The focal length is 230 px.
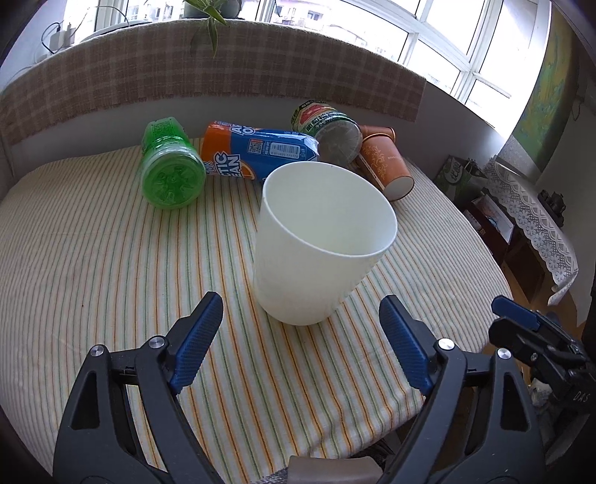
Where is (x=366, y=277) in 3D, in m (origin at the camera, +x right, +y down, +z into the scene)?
(0.063, 0.040, 0.207)

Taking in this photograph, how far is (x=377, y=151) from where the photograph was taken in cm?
29.0

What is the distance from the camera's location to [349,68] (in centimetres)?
33.1

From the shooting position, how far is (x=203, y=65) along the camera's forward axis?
0.252 m

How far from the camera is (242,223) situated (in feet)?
0.702

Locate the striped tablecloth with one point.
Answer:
(93, 261)

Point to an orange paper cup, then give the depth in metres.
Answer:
[387, 168], 0.276 metres

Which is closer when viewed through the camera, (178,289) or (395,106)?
(178,289)

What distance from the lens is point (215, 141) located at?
0.682ft

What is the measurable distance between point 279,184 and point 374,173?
0.683ft

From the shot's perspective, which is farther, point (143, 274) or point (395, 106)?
point (395, 106)

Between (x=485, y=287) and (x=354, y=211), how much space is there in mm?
261

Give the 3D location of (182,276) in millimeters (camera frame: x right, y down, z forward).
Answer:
(-92, 32, 162)

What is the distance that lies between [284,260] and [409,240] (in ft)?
0.688

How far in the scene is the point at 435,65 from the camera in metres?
1.056

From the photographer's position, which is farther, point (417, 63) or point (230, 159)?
point (417, 63)

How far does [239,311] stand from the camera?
0.516 ft

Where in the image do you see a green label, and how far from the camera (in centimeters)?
[328, 127], 26.2 centimeters

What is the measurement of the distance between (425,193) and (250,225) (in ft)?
1.024

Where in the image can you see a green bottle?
(170, 168)

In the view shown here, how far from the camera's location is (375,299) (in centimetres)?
19.2
